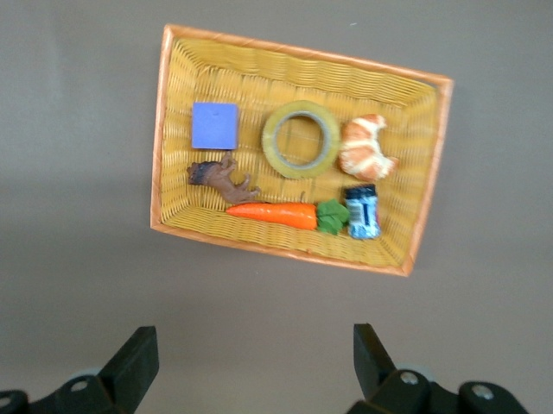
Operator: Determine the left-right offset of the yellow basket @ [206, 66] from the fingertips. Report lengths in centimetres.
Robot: 9.4 centimetres left
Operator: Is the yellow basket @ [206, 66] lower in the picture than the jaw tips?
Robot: no
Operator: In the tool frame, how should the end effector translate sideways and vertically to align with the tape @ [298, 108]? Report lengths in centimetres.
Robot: 4.2 centimetres right; 16.5 centimetres up
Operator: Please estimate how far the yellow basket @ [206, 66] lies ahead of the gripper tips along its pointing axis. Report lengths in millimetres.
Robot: 363 millimetres
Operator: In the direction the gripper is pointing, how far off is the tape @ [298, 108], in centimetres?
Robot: 33.1 centimetres
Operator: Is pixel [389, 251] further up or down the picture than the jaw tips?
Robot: up
